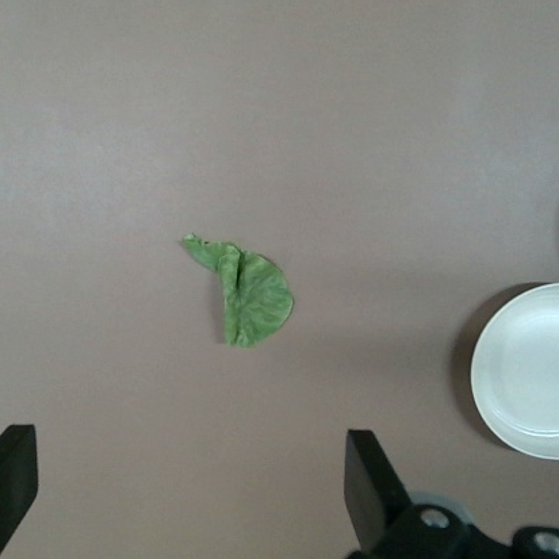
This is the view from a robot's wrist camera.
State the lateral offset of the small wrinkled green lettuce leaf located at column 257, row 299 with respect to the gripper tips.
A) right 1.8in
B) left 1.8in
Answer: A
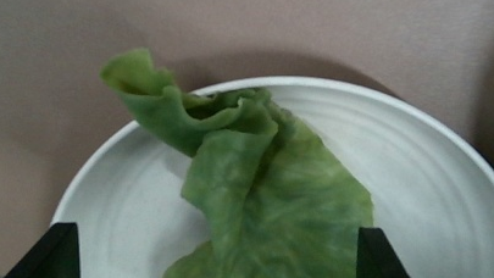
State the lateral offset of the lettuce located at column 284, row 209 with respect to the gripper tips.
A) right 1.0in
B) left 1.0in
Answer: A
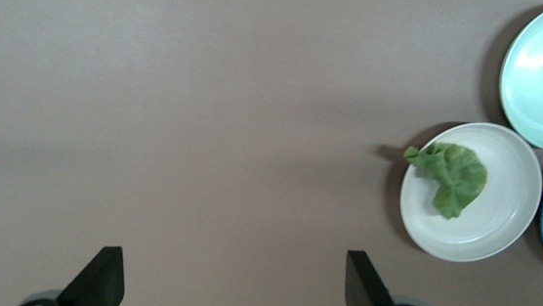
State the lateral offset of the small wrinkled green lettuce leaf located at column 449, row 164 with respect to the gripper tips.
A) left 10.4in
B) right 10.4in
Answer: B
